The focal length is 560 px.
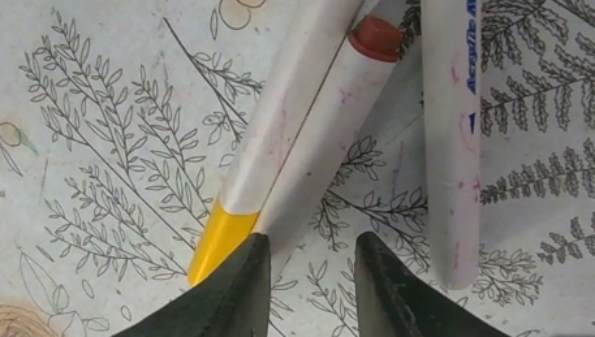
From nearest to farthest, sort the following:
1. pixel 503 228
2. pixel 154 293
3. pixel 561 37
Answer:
pixel 561 37, pixel 503 228, pixel 154 293

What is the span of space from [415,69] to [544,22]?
0.098ft

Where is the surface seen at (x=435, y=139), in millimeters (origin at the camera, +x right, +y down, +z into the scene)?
(32, -7, 129)

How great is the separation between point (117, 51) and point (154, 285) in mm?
76

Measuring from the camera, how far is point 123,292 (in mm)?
190

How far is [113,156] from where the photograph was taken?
0.557 ft

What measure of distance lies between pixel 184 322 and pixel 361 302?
58 millimetres

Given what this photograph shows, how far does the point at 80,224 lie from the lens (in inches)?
7.24

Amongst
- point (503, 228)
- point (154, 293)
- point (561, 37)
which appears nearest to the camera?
point (561, 37)

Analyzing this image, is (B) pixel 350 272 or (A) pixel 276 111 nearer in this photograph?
(A) pixel 276 111

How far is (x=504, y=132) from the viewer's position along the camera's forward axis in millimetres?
133

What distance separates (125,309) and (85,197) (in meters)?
0.042

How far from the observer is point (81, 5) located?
0.504ft

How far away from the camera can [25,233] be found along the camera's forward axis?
0.631 feet

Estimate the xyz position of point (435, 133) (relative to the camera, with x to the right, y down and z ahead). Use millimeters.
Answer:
(32, -8, 128)

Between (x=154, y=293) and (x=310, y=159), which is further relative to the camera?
(x=154, y=293)

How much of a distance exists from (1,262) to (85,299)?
0.034 metres

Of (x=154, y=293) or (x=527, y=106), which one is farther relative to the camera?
(x=154, y=293)

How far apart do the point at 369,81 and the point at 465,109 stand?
22 mm

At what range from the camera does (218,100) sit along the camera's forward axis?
0.501ft

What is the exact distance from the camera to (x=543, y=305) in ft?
0.483

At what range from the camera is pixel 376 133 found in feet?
0.469

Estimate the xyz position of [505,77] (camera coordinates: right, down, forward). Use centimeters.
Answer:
(4.8, -2.1, 12.9)
